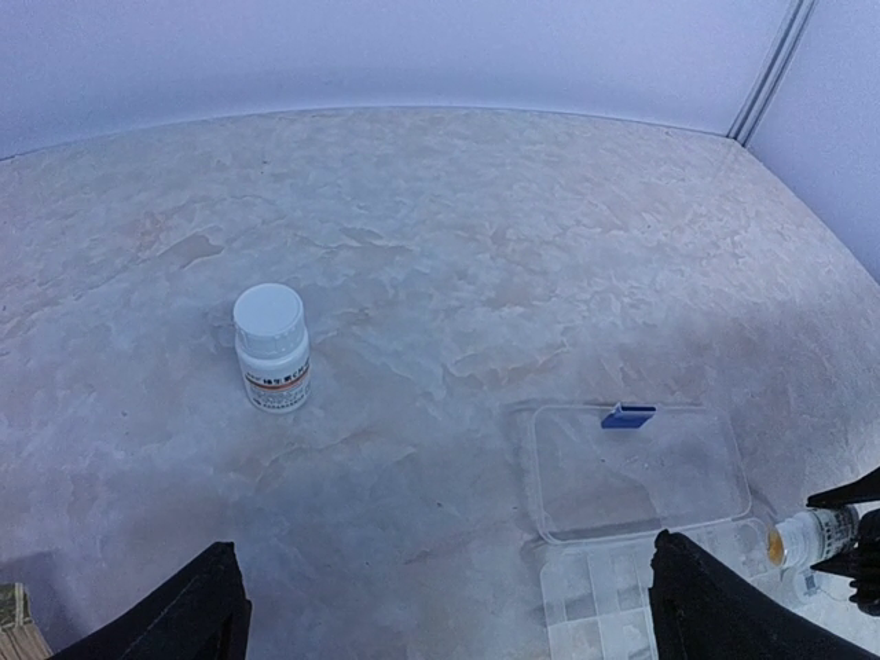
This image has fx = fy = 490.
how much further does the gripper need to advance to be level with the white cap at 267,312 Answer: ~110 mm
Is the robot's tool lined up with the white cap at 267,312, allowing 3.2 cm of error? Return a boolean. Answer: false
